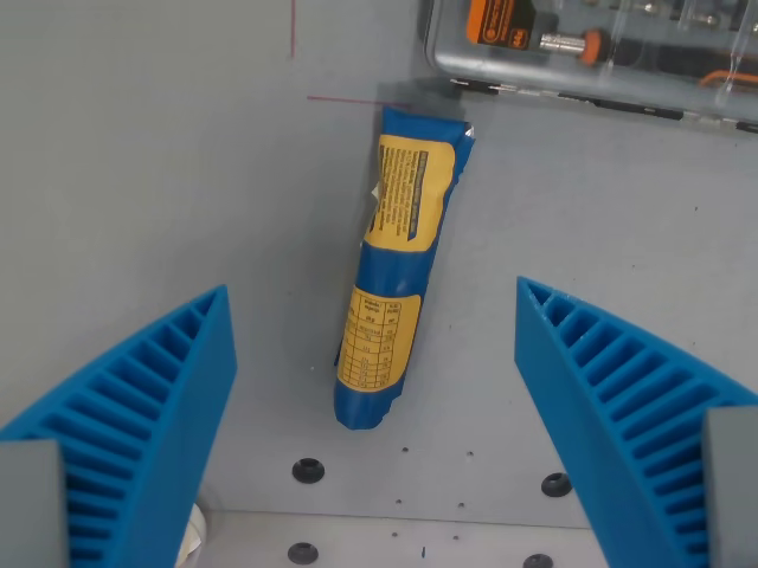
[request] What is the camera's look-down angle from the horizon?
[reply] 65°
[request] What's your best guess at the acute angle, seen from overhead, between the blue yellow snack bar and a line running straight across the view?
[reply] 79°
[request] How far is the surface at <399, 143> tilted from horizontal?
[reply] 32°
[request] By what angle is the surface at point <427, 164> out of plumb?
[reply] 85°
